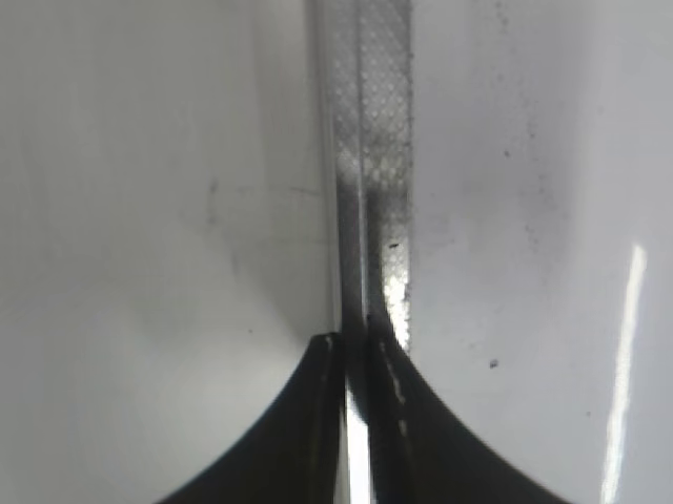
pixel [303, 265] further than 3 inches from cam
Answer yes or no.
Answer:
yes
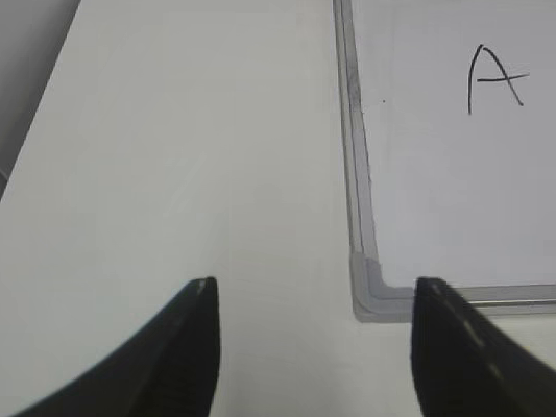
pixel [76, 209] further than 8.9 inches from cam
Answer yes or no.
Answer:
yes
